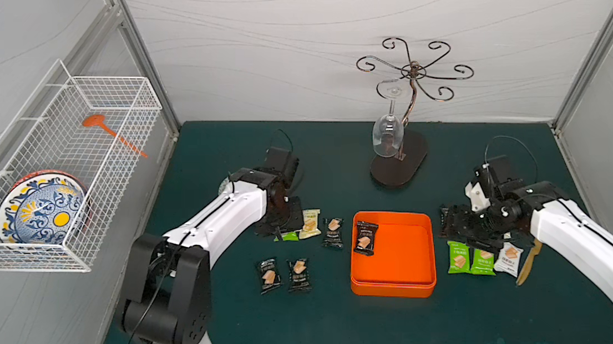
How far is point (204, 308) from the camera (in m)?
0.498
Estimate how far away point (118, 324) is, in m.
0.479
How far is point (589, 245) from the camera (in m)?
0.524
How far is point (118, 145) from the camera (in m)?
0.677
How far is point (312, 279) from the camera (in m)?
0.915
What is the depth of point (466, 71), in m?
0.884
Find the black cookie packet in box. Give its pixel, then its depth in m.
(270, 279), 0.904 m
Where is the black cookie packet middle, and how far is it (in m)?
(299, 283), 0.903 m
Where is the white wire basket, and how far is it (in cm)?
(46, 197), 63.4 cm
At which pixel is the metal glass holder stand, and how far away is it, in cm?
(413, 152), 114.4 cm
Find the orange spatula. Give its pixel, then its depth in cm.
(96, 119), 79.3 cm
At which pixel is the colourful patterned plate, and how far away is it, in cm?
(45, 206), 63.3 cm
